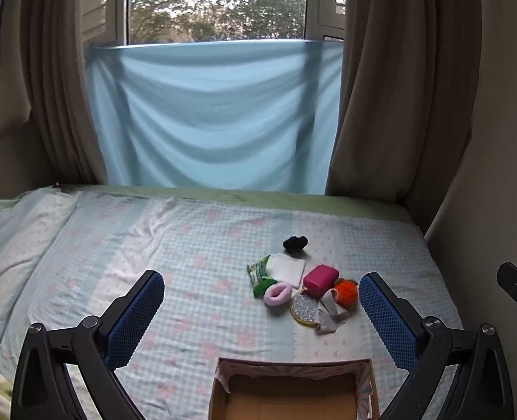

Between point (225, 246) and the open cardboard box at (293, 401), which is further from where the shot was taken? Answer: point (225, 246)
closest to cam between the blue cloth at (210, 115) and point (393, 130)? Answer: point (393, 130)
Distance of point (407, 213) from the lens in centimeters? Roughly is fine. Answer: 89
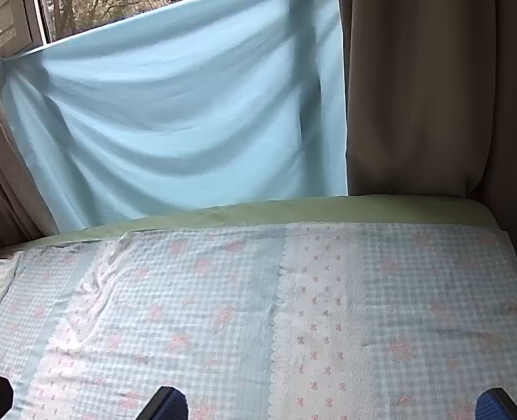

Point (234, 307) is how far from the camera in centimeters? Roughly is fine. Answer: 71
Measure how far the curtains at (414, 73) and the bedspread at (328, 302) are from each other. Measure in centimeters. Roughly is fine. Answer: 56
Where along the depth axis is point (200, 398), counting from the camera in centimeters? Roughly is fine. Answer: 56
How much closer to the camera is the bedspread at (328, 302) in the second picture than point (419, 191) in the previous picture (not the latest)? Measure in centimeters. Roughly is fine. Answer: 19
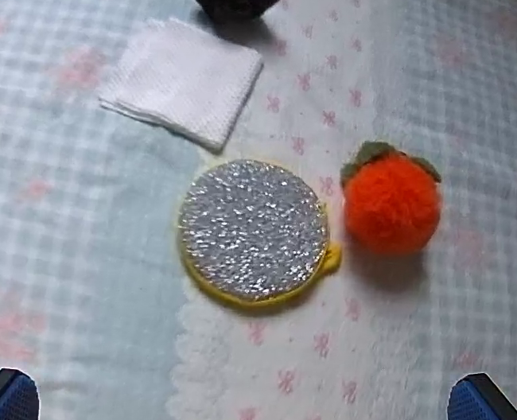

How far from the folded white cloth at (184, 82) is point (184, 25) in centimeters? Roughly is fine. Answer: 6
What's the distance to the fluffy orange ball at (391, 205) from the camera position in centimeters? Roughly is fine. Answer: 33
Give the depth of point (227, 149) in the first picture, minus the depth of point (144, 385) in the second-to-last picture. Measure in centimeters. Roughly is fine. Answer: 50
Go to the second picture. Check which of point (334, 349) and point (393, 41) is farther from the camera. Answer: point (393, 41)
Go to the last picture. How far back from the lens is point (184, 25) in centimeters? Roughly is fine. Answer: 41
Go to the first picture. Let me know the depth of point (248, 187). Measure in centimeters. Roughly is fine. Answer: 123
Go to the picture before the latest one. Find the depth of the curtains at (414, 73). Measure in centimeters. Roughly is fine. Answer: 73
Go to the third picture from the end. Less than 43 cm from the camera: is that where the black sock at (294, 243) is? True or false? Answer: false
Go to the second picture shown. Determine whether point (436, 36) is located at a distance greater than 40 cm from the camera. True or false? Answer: true
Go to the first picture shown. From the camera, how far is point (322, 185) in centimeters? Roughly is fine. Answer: 117
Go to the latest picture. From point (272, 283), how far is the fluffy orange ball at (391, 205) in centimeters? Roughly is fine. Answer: 10
